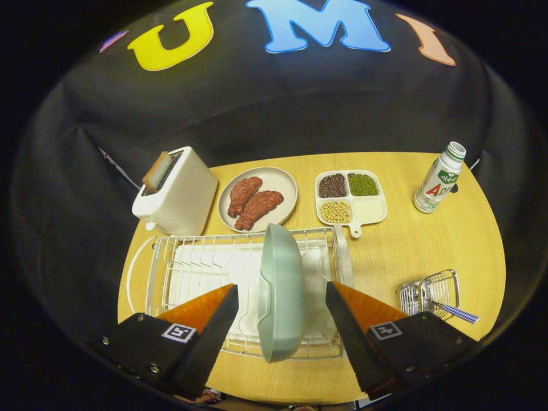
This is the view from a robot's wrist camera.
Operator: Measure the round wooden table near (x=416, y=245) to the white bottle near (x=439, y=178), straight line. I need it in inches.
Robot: The distance is about 6.5 inches.
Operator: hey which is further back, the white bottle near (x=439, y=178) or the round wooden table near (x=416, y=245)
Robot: I think the round wooden table.
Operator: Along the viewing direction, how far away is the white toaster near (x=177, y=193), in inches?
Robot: Depth: 14.2 inches.
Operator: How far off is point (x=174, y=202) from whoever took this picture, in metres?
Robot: The camera is 0.352 metres from point (x=174, y=202).
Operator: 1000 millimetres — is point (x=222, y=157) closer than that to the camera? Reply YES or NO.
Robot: YES
